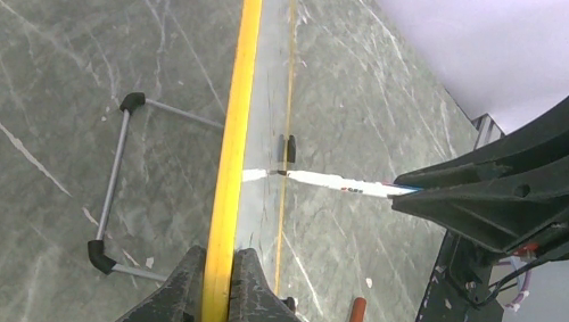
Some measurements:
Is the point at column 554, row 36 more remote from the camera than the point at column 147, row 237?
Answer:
Yes.
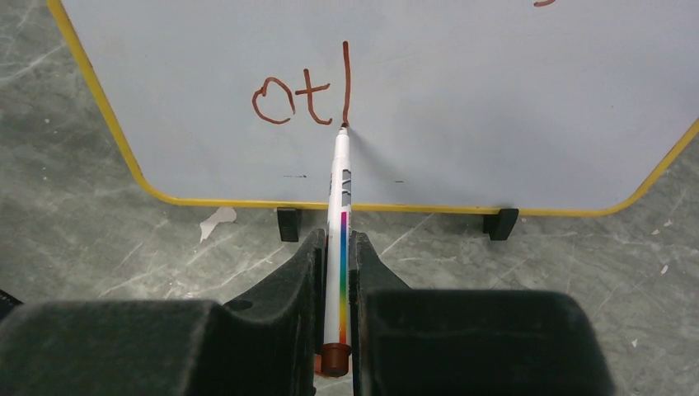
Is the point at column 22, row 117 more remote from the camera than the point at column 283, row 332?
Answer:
Yes.
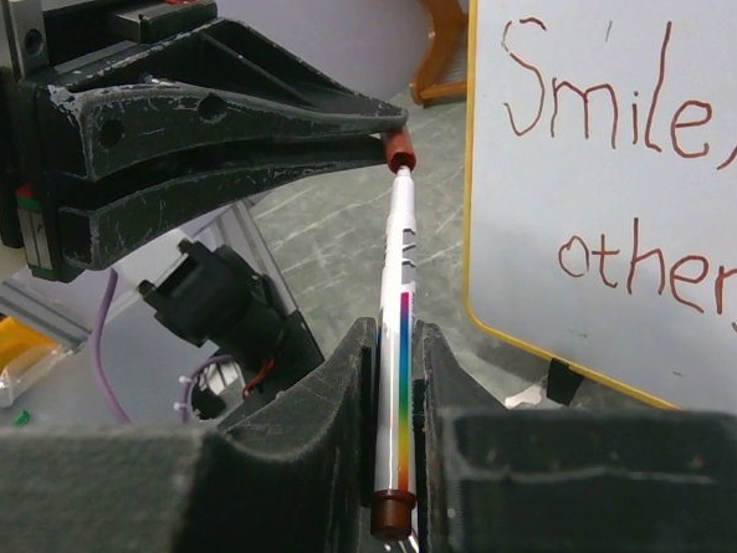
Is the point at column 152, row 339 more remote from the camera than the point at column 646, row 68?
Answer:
Yes.
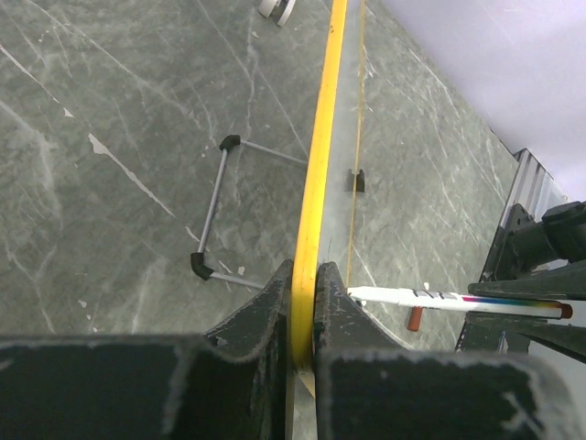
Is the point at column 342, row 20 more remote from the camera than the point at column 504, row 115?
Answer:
No.
